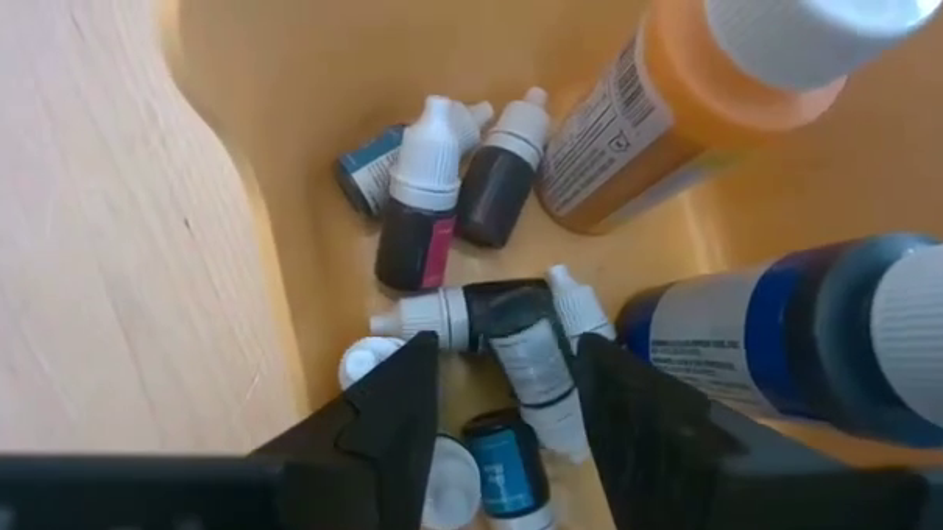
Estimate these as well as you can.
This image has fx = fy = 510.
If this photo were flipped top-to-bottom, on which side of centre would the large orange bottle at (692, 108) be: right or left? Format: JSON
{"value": "right"}

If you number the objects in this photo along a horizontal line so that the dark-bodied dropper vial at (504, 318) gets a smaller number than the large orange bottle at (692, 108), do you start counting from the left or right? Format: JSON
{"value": "left"}

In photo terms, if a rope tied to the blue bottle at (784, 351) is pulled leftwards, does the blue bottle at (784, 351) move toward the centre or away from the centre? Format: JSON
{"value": "toward the centre"}

